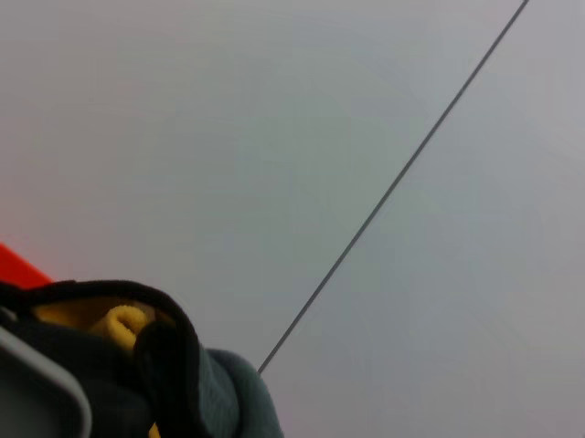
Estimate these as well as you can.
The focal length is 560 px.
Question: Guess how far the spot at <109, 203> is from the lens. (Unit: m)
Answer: 0.45 m

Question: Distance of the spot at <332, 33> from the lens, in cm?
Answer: 51 cm

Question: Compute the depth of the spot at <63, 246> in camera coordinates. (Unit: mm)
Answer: 443 mm

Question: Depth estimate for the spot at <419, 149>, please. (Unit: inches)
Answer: 21 in

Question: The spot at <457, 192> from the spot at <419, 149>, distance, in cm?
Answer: 6 cm

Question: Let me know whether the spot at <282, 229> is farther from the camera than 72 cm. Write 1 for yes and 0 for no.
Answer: 0

